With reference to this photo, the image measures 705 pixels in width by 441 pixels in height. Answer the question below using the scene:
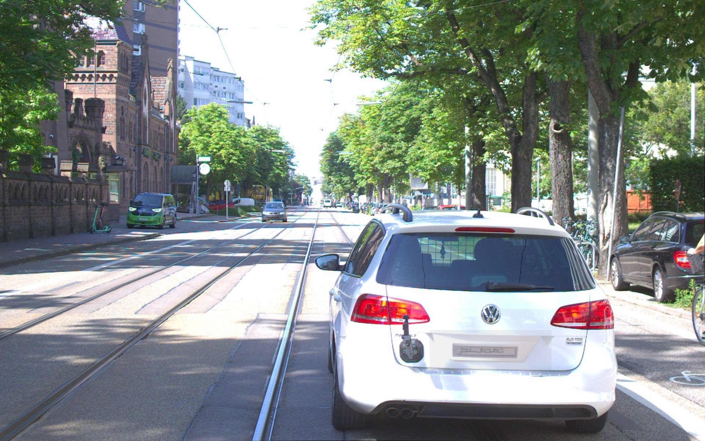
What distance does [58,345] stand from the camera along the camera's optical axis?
41.4 ft

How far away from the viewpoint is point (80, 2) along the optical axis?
35.9 meters

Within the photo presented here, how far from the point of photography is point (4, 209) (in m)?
37.8

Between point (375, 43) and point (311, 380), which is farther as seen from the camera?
point (375, 43)

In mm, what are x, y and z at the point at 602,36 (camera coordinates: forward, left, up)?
(27135, -5451, 3850)

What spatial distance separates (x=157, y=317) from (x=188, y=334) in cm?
211

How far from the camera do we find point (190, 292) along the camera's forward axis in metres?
19.6

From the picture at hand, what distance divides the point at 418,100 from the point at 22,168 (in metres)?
40.4

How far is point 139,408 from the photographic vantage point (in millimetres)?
8984

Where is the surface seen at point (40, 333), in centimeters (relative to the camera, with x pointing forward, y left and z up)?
(1377, 338, -127)

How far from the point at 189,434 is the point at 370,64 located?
3925 cm

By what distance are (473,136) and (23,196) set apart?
16482mm

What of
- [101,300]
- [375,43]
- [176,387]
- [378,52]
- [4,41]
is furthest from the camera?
[378,52]

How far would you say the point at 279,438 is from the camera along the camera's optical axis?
8.16 meters

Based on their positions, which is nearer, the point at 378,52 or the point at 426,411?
the point at 426,411

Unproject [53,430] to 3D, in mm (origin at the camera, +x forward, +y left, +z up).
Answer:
(8149, 1925, -1379)

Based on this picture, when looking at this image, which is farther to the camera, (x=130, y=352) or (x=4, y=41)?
(x=4, y=41)

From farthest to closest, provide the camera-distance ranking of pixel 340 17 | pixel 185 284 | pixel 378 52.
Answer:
pixel 340 17, pixel 378 52, pixel 185 284

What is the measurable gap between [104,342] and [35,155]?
1239 inches

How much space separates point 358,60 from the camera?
4508 cm

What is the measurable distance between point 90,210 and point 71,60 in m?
15.6

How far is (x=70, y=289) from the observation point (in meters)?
20.3

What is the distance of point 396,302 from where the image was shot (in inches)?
271
